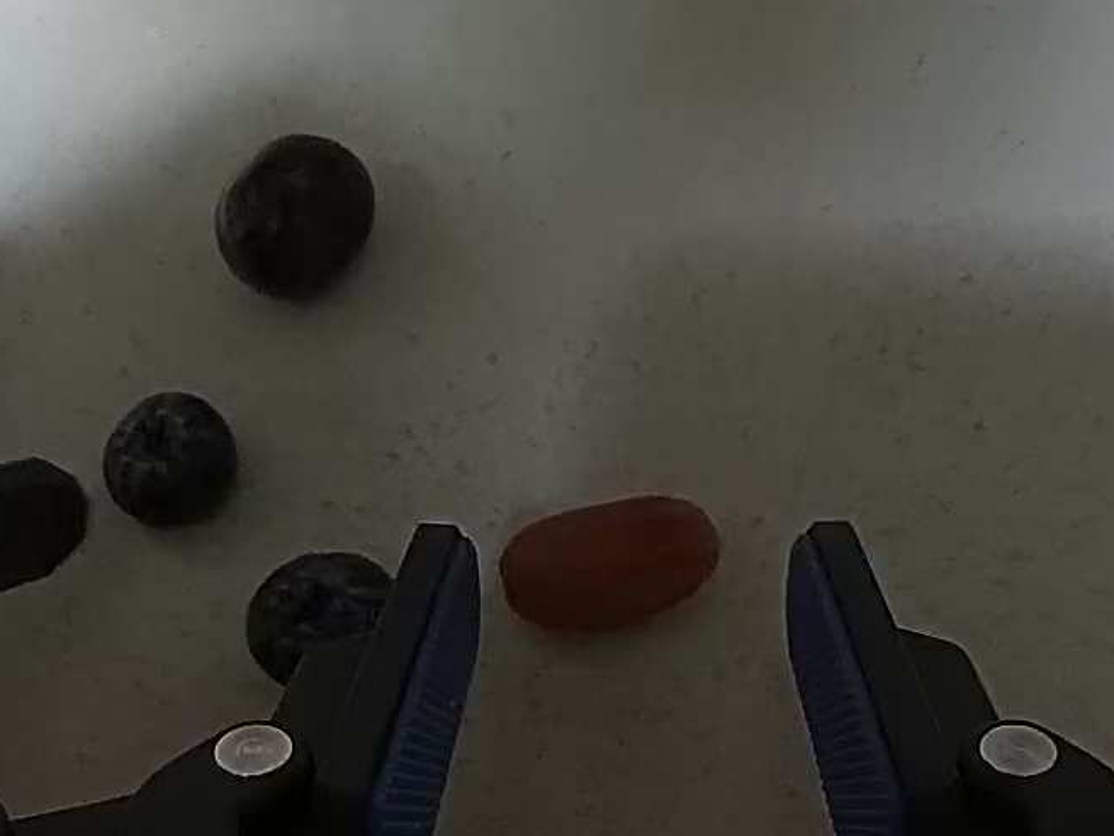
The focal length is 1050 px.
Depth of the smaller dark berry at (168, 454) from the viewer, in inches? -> ~5.8 inches
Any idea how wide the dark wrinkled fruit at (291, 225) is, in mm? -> ~29 millimeters
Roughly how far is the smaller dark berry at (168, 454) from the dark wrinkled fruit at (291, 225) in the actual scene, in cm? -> ~4.3 centimeters
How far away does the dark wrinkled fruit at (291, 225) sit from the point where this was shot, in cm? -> ~16.7 centimeters
